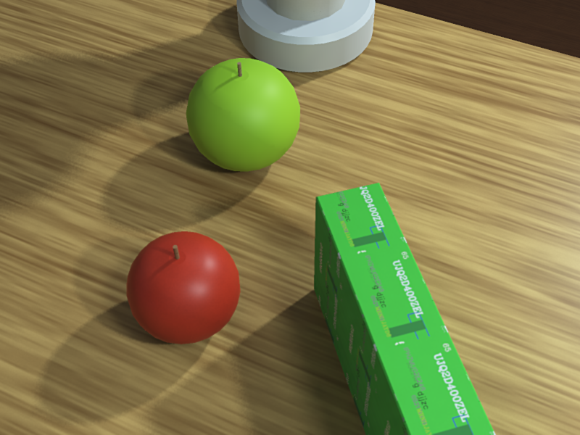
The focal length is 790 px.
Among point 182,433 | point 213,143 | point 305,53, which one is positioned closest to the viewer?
point 182,433

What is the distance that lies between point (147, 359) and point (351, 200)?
15.6 cm

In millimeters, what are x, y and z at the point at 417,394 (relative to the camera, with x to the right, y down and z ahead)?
(57, 79, 352)

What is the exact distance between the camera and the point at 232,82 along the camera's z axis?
1.669 feet

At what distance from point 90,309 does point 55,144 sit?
148mm

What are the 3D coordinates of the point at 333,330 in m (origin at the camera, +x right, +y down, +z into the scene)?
(0.025, 0.066, 0.462)

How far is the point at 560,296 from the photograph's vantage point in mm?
489

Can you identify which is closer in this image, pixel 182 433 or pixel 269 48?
pixel 182 433

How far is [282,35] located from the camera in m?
0.594

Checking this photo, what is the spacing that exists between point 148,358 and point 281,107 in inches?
7.04

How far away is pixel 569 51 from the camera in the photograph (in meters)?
1.907

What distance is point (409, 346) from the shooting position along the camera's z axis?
1.202ft

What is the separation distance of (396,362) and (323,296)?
11.1cm

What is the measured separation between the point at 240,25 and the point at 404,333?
1.115 feet

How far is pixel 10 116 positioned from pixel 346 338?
0.324 meters

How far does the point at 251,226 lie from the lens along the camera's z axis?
0.526 m

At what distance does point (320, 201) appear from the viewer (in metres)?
0.421

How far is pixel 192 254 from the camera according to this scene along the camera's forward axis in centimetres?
43.9

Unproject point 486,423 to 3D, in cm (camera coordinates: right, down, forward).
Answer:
(8.5, 9.0, 34.3)

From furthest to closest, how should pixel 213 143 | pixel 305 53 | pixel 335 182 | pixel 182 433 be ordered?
1. pixel 305 53
2. pixel 335 182
3. pixel 213 143
4. pixel 182 433

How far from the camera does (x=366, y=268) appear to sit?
1.291 feet

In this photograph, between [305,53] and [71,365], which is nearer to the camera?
[71,365]
